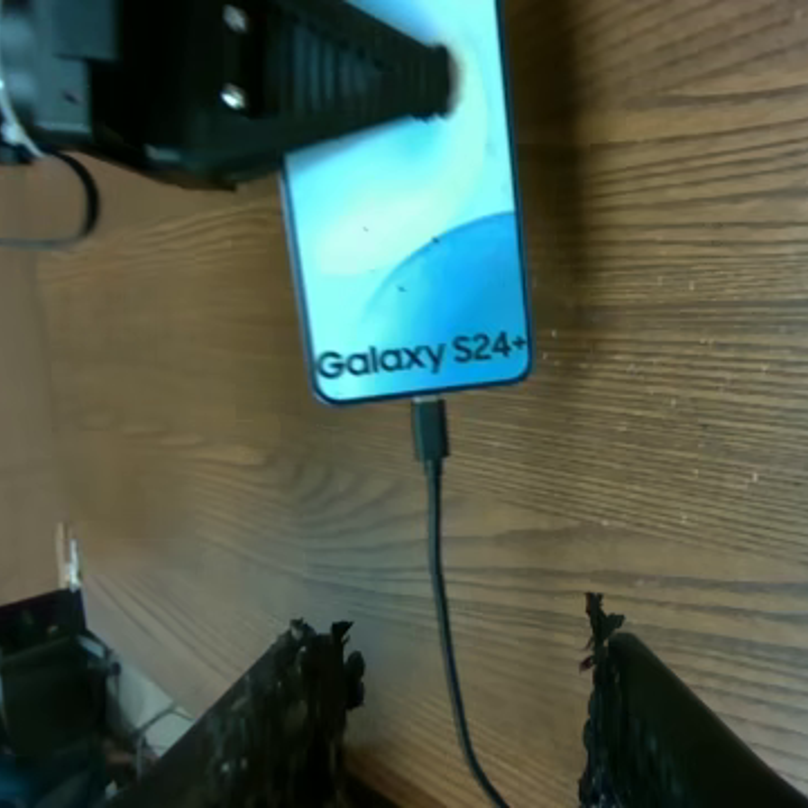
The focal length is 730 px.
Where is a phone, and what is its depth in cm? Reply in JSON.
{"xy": [400, 194], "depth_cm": 23.2}
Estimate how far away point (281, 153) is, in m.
0.218
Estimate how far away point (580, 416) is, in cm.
30.0
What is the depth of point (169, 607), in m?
0.649
